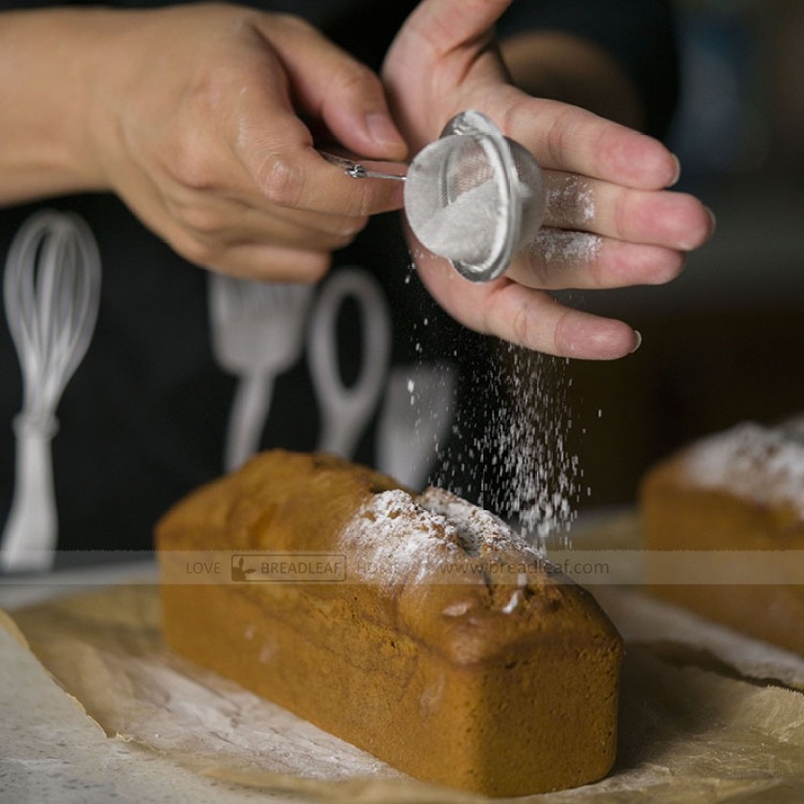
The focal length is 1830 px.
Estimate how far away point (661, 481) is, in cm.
72.0
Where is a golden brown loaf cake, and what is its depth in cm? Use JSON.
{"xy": [397, 623], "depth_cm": 54.9}
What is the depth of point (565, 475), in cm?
57.3
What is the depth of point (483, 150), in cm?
51.2
